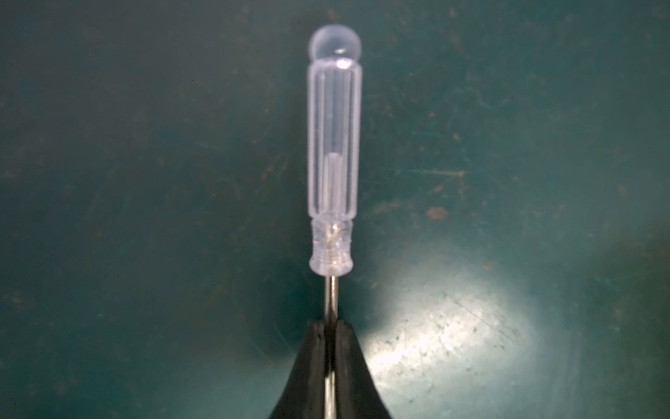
**what depth is the spot at (390, 280) at
In centimetres, please.**
9.6

**quick q: the spot at (582, 140) under 4.3 centimeters from the cam? Write 1 for yes and 0 for no.**
0

**How far away does the spot at (522, 136) sit from the point where this was shot (centimetres)?**
9.1

**Depth of the spot at (385, 67) from the viewer (centimetres)?**
8.9

**Taking depth into account, what's the distance between the spot at (522, 136) and the spot at (582, 140) (centimetres)?**
2.3

**Depth to the spot at (178, 304), please. In centimetres, please.**
9.8

**How far does the camera sit from the spot at (272, 198) (centimetres)?**
9.4

